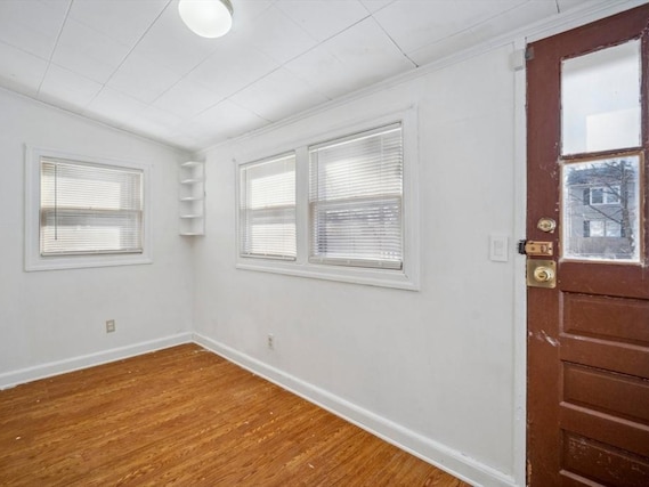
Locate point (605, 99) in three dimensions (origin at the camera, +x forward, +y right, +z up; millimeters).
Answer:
(1380, 1198, 615)

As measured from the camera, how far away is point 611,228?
1.36m

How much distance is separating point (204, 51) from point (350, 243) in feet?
5.18

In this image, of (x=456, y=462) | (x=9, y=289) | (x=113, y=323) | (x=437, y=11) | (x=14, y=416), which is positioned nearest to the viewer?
(x=437, y=11)

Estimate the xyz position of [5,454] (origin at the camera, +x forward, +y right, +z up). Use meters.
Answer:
(1.90, -1.96, -1.29)

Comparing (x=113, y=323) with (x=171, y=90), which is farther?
(x=113, y=323)

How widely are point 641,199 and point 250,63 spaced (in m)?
2.15

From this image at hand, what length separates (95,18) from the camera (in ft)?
5.97

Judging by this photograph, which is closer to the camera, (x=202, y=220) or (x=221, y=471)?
(x=221, y=471)

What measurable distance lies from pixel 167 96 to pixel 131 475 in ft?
8.72

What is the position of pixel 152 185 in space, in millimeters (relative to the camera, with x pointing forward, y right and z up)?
(3622, -1999, 673)

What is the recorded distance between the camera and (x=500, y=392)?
1.64 m

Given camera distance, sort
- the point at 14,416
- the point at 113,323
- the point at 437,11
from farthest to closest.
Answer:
the point at 113,323, the point at 14,416, the point at 437,11

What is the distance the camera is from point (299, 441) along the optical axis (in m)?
2.05

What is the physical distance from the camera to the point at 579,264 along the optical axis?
4.68 feet

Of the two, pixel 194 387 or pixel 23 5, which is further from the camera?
pixel 194 387

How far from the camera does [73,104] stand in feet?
9.48

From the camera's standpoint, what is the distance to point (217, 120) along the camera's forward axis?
2.90 m

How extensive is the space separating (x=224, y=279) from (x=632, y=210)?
3.25 metres

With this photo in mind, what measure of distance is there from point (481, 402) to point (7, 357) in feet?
12.5

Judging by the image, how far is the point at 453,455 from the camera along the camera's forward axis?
1.77 meters

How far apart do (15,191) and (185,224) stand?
1.55 metres

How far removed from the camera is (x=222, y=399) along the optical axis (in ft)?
8.41
